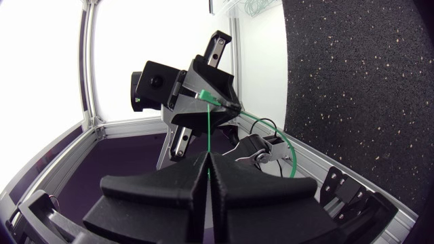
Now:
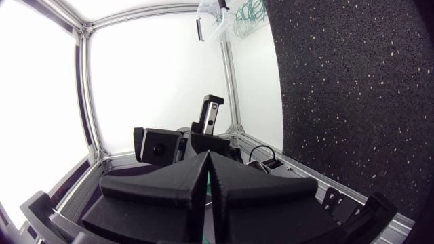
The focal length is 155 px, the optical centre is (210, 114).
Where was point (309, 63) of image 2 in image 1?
[319, 41]
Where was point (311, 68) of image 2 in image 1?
[320, 46]
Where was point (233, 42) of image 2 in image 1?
[242, 19]
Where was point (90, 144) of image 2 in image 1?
[86, 109]
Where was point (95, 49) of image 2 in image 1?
[102, 15]
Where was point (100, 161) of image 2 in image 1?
[94, 128]
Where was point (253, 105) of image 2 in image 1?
[257, 82]
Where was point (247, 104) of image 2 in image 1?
[250, 82]
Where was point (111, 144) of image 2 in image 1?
[107, 112]
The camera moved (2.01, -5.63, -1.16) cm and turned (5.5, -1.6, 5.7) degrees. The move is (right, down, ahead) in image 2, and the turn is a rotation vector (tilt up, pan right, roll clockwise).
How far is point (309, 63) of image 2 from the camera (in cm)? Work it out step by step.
Same point in image 1: (319, 41)
Lens distortion: too large to triangulate
Depth by eye ≈ 30.4 cm
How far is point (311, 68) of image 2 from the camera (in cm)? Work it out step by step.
Same point in image 1: (320, 46)
Lens distortion: too large to triangulate
Depth by eye ≈ 30.2 cm
